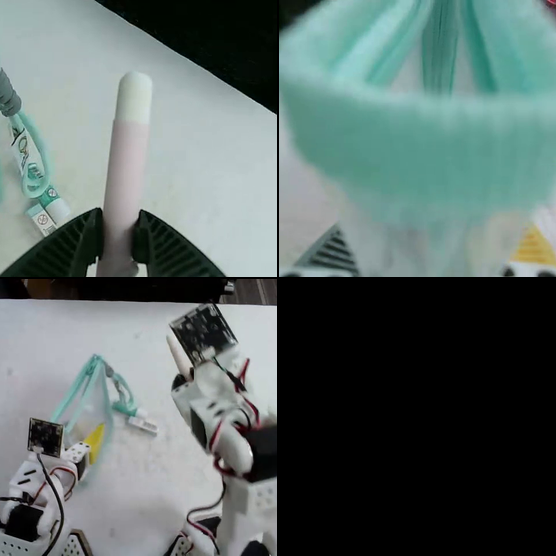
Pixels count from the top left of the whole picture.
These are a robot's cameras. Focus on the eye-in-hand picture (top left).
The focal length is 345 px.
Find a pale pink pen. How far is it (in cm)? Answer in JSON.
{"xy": [126, 178], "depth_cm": 12.4}
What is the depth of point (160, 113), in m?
0.45
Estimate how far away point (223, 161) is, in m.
0.45
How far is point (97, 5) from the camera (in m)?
0.48
